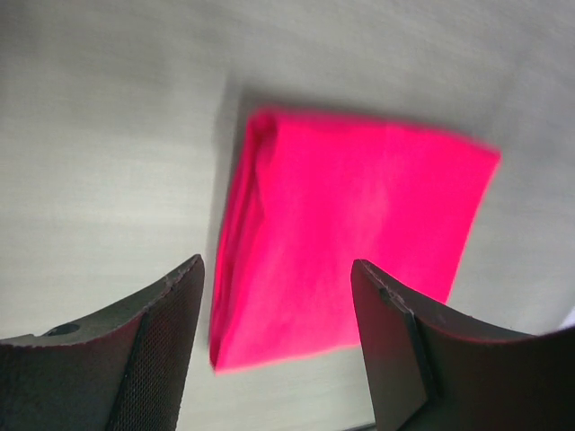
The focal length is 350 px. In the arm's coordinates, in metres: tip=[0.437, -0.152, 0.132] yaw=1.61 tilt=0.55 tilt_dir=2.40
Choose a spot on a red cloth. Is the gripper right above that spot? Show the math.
Red cloth: pixel (332, 190)
Spot straight below the gripper: (214, 169)
Gap right in the image ~ 0.079 m
Gap up in the image ~ -0.020 m
Image right, in the arm's axes = (cos(yaw), sin(yaw)) = (cos(1.61), sin(1.61)) = (-0.039, 0.999)
Image up, in the arm's axes = (-sin(yaw), cos(yaw)) = (-0.999, -0.039)
Move = gap right * image right + gap up * image up = 0.079 * (-0.039, 0.999) + (-0.020) * (-0.999, -0.039) = (0.017, 0.080) m
Goal = tip + move = (0.437, -0.152) + (0.017, 0.080) = (0.454, -0.072) m
Length of the move = sqrt(0.017**2 + 0.080**2) = 0.082 m
Lined up (within 0.02 m)? 0.082 >= 0.02, so no
